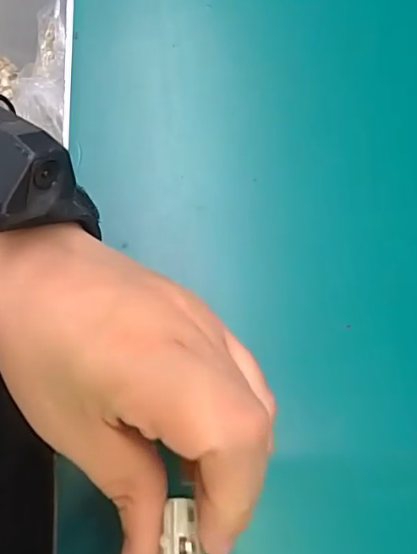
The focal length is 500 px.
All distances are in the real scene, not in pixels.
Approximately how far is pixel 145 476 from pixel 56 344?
5.1 centimetres

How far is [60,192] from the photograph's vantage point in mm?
174

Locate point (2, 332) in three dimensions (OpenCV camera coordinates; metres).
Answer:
(-0.073, 0.017, 0.179)

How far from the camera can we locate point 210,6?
25.27 inches

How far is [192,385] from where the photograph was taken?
0.488 feet

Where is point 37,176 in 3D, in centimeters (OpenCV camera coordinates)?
(-5.9, -3.5, 16.4)

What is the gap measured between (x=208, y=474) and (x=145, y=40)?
0.730 meters

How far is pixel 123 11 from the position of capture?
0.709 m

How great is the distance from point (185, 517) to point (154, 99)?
2.377ft

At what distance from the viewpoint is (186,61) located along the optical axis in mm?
726

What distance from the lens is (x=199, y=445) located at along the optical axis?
0.476 feet

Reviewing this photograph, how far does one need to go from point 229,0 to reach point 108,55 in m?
0.258

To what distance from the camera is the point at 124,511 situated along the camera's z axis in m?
0.183

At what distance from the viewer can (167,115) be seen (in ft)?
2.647

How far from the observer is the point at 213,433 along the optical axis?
0.471 ft

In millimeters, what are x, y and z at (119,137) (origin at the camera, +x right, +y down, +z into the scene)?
(-163, -255, 865)
